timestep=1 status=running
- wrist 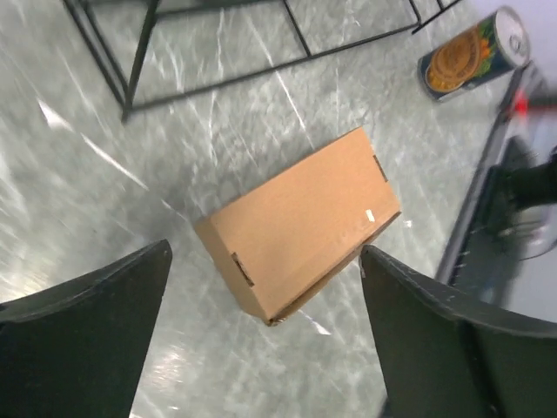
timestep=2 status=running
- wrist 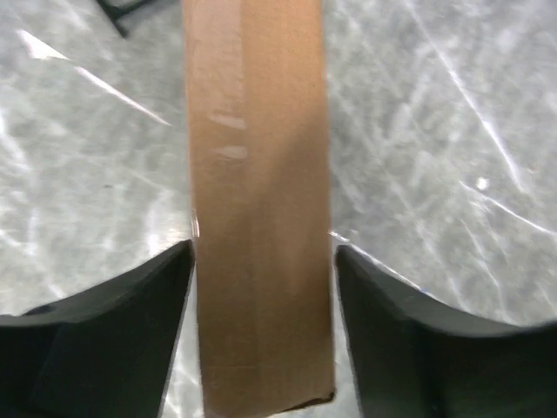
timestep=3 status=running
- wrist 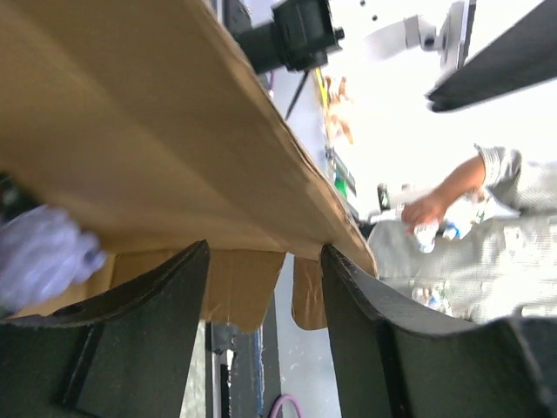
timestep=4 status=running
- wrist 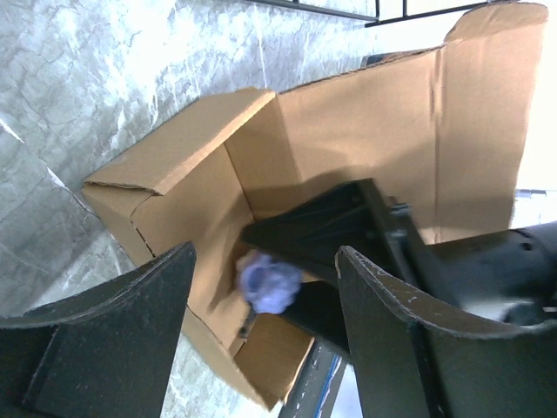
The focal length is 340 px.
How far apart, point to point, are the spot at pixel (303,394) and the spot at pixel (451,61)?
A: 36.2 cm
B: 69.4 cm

A

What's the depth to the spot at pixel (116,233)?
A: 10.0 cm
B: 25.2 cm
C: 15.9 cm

C

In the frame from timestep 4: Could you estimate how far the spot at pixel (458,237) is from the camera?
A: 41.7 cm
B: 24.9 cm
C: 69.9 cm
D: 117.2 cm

B

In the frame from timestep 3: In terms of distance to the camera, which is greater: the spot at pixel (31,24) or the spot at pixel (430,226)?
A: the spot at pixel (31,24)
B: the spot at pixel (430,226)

B

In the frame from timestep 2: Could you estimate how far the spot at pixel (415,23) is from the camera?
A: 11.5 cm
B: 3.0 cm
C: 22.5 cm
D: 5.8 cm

C

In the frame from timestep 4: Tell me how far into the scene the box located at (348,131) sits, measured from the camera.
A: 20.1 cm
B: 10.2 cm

A

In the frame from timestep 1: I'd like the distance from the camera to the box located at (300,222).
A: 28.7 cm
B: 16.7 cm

A

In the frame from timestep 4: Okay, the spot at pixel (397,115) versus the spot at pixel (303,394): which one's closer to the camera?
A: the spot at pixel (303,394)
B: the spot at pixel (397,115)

B

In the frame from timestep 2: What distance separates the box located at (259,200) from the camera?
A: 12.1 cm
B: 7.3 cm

A

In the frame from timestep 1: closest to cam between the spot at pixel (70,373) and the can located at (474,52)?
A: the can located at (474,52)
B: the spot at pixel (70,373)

B

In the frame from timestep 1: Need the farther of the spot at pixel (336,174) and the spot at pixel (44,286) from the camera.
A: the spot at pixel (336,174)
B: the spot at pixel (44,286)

A

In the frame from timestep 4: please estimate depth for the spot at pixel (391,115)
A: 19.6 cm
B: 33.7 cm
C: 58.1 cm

A

